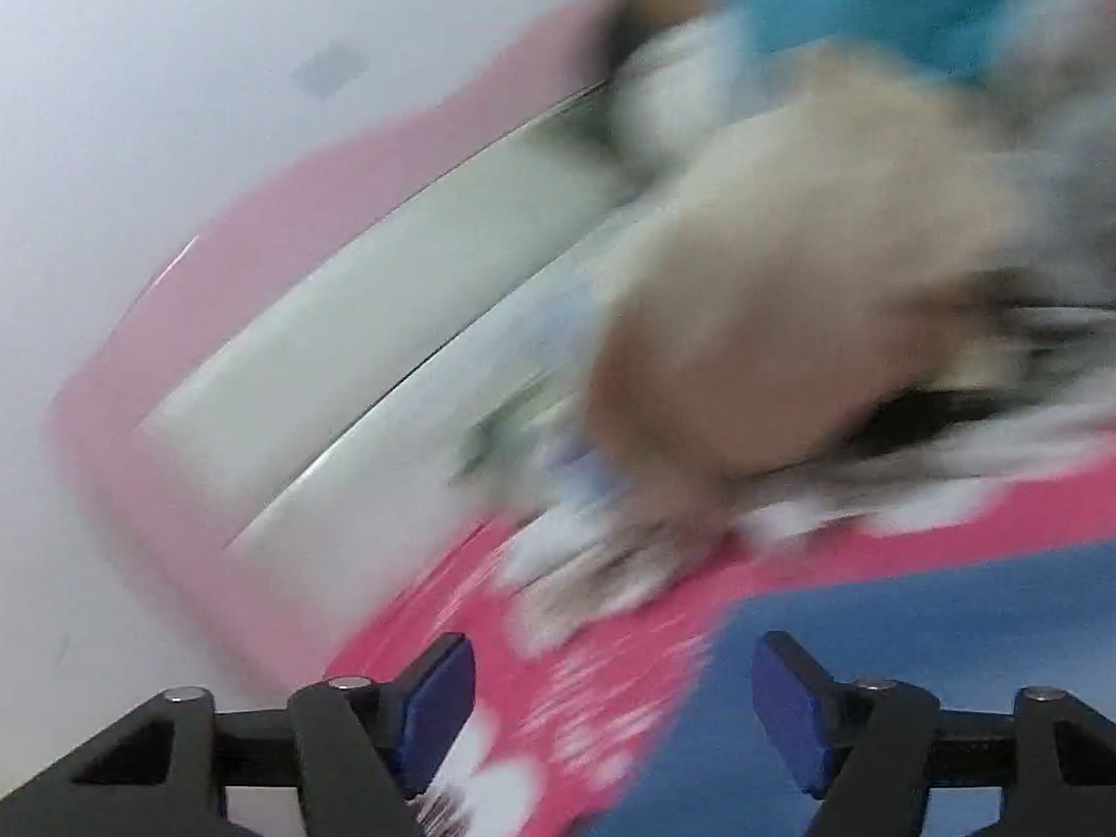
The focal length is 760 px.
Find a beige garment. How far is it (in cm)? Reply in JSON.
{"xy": [800, 281], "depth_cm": 38.3}
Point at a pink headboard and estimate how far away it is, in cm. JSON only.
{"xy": [274, 235], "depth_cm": 92.9}
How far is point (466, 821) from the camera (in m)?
0.450
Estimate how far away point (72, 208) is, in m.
0.816
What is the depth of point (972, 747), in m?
0.082
